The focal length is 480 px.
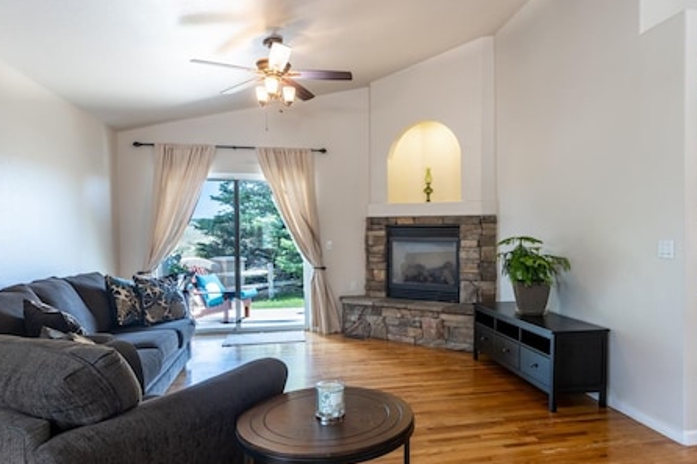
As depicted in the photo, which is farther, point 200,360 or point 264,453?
point 200,360

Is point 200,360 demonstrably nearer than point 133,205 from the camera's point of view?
Yes

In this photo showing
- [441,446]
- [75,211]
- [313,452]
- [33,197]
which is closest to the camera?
[313,452]

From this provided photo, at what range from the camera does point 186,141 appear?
6532mm

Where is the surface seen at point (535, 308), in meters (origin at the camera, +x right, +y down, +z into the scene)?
(1.61, 0.66, 3.95)

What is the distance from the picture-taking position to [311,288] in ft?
21.3

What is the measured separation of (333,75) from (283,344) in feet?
10.3

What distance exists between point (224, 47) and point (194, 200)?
103 inches

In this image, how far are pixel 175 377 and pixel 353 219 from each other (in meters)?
3.08

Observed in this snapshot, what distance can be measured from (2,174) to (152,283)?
1469 millimetres

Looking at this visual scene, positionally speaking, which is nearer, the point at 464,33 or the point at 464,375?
the point at 464,375

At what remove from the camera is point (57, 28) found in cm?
343

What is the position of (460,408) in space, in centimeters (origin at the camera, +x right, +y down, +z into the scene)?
(84, 132, 346)

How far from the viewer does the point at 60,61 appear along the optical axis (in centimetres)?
401

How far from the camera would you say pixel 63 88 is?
184 inches

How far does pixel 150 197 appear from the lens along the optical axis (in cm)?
650

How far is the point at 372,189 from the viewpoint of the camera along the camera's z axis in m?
6.47

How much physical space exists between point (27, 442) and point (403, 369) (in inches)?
139

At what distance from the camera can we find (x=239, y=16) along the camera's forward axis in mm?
3676

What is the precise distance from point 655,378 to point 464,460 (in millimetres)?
1427

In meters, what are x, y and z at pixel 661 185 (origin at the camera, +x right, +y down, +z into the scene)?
(2.00, -0.30, 2.88)

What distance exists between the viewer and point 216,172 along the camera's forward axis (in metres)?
6.58

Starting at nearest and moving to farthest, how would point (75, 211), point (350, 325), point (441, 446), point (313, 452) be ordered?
point (313, 452), point (441, 446), point (75, 211), point (350, 325)
